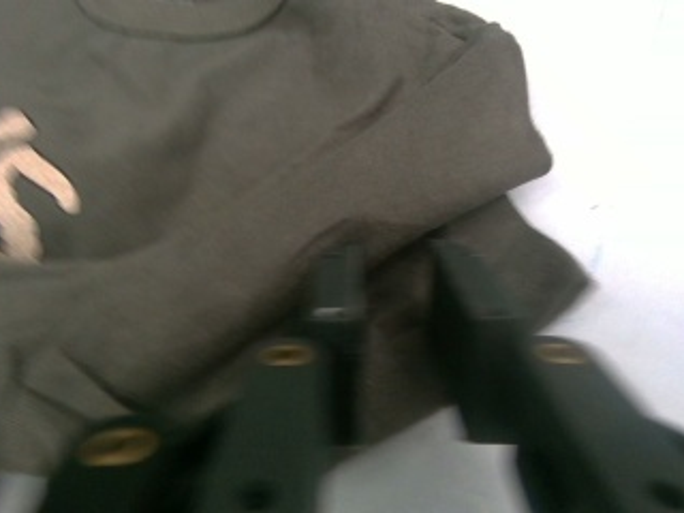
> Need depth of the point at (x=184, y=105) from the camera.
approximately 14.9 centimeters
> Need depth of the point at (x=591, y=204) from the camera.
approximately 11.8 centimeters
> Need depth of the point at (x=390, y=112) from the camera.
approximately 12.6 centimeters
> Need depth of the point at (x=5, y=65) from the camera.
approximately 18.1 centimeters
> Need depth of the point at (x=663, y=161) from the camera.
approximately 12.0 centimeters
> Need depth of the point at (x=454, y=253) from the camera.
approximately 9.0 centimeters
